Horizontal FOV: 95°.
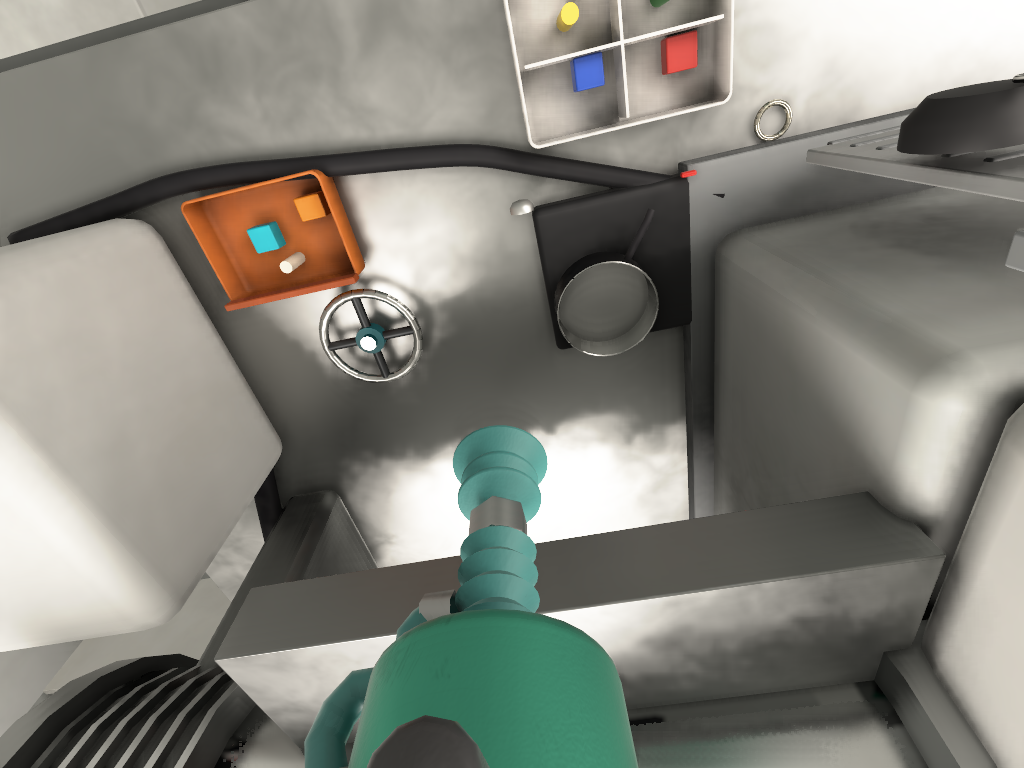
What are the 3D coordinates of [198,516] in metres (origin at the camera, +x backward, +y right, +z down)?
(-0.512, -0.344, 0.145)

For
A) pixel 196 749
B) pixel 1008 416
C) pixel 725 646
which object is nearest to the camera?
pixel 1008 416

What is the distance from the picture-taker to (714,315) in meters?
0.583

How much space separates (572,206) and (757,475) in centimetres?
37.5

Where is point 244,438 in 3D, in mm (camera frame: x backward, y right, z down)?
(-608, -349, 71)

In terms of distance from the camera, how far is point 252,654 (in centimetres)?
33.6

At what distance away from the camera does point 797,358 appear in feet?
1.328

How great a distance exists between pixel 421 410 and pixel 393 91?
39.7 cm

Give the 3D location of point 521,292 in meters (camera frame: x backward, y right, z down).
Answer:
(-0.596, 0.012, -0.117)

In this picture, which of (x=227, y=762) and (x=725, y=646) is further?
(x=227, y=762)

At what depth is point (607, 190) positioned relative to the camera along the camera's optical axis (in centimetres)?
52.3

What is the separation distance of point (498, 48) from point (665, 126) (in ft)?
0.628

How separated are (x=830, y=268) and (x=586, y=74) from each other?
288 millimetres

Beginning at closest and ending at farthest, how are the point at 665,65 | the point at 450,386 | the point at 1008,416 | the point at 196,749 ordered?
the point at 1008,416 → the point at 196,749 → the point at 665,65 → the point at 450,386

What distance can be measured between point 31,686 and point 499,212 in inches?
102.73

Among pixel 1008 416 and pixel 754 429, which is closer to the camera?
pixel 1008 416

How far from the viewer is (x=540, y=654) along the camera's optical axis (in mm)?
61

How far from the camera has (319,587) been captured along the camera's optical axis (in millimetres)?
374

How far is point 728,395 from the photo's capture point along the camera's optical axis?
0.588m

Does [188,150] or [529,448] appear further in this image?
[188,150]

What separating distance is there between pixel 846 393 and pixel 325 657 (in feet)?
1.403

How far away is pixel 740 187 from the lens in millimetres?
507

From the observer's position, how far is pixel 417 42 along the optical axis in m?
0.463
